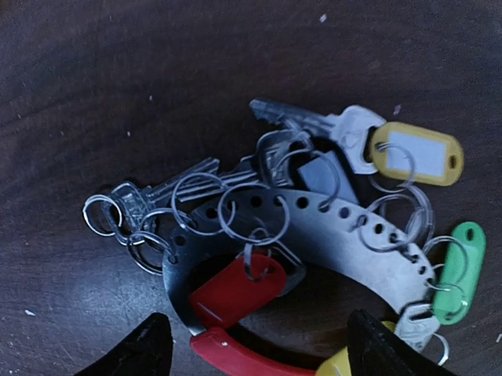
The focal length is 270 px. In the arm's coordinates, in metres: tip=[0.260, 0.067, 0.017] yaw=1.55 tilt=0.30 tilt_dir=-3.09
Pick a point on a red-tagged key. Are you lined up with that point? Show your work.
Red-tagged key: at (229, 297)
Spot straight below the gripper: (259, 310)
Offset right in the image ≈ -0.012 m
Offset up in the image ≈ 0.011 m
Image right, in the arm's axes = (cos(yaw), sin(yaw)) = (cos(1.55), sin(1.55)) = (0.021, 1.000)
Image up, in the arm's axes = (-sin(yaw), cos(yaw)) = (-1.000, 0.021)
Move = offset right × image right + offset up × image up = -0.012 × (0.021, 1.000) + 0.011 × (-1.000, 0.021) = (-0.011, -0.012) m
Goal = tip + move = (0.260, 0.067) + (-0.011, -0.012) = (0.249, 0.055) m
Distance to move = √((-0.011)² + (-0.012)²) = 0.016 m
Lined up (within 0.02 m)? 0.016 < 0.02, so yes
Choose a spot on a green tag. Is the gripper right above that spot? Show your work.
Green tag: at (452, 303)
Spot straight below the gripper: (259, 310)
Offset right in the image ≈ 0.089 m
Offset up in the image ≈ -0.002 m
Image right, in the arm's axes = (cos(yaw), sin(yaw)) = (cos(1.55), sin(1.55)) = (0.021, 1.000)
Image up, in the arm's axes = (-sin(yaw), cos(yaw)) = (-1.000, 0.021)
Move = offset right × image right + offset up × image up = 0.089 × (0.021, 1.000) + (-0.002) × (-1.000, 0.021) = (0.004, 0.089) m
Goal = tip + move = (0.260, 0.067) + (0.004, 0.089) = (0.264, 0.156) m
Distance to move = √(0.004² + 0.089²) = 0.089 m
Lined up (within 0.02 m)? 0.089 ≥ 0.02, so no
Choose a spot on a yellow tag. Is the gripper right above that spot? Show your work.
Yellow tag: at (436, 152)
Spot straight below the gripper: (259, 310)
Offset right in the image ≈ 0.077 m
Offset up in the image ≈ 0.067 m
Image right, in the arm's axes = (cos(yaw), sin(yaw)) = (cos(1.55), sin(1.55)) = (0.021, 1.000)
Image up, in the arm's axes = (-sin(yaw), cos(yaw)) = (-1.000, 0.021)
Move = offset right × image right + offset up × image up = 0.077 × (0.021, 1.000) + 0.067 × (-1.000, 0.021) = (-0.065, 0.078) m
Goal = tip + move = (0.260, 0.067) + (-0.065, 0.078) = (0.195, 0.145) m
Distance to move = √((-0.065)² + 0.078²) = 0.102 m
Lined up (within 0.02 m)? 0.102 ≥ 0.02, so no
